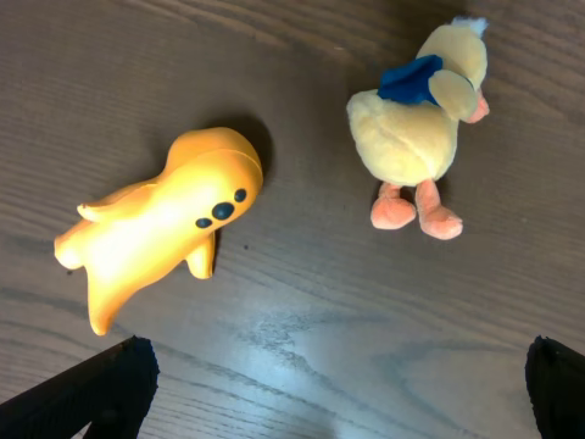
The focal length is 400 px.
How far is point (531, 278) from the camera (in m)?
0.304
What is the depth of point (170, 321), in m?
0.302
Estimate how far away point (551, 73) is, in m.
0.302
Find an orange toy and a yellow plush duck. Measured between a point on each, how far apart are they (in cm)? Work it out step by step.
Orange toy: pixel (148, 227), depth: about 23.8 cm
Yellow plush duck: pixel (405, 115), depth: about 24.1 cm
Difference across the image: about 17.0 cm
Depth difference = 24.1 - 23.8 = 0.3 cm
Total distance = sqrt(difference across the image^2 + depth difference^2) = sqrt(17.0^2 + 0.3^2) = 17.0 cm
